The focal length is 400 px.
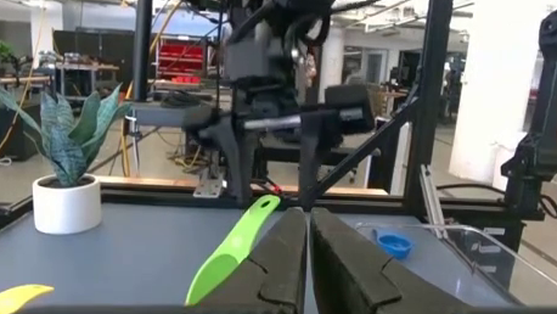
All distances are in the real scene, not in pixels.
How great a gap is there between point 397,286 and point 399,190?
2.792ft

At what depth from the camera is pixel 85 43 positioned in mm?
4586

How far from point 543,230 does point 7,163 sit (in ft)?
16.764

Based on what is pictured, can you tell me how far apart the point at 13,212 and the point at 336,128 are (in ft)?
1.844

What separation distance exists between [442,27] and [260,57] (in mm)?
532

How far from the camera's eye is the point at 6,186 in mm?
3320

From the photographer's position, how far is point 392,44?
4.478m

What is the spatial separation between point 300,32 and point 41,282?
0.415 meters

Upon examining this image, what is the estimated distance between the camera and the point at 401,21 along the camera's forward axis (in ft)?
14.166

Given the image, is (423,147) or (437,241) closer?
(437,241)

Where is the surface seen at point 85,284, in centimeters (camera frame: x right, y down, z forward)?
(-23.1, 15.2, 46.6)

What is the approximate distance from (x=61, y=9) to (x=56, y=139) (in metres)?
5.014

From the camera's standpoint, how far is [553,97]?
0.758 meters

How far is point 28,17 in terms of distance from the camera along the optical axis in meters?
4.695

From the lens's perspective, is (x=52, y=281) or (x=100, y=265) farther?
(x=100, y=265)

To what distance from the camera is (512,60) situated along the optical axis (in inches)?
148.74

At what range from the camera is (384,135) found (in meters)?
0.776

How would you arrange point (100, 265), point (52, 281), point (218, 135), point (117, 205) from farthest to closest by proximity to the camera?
point (117, 205) > point (100, 265) > point (52, 281) > point (218, 135)

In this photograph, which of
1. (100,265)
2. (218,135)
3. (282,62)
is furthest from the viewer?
(100,265)

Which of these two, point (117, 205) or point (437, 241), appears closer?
point (437, 241)

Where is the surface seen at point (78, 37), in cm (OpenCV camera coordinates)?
(-233.6, -140.1, 453.2)

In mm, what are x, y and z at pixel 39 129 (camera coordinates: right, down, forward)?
(-361, -42, 585)

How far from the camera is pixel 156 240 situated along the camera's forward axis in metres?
0.594
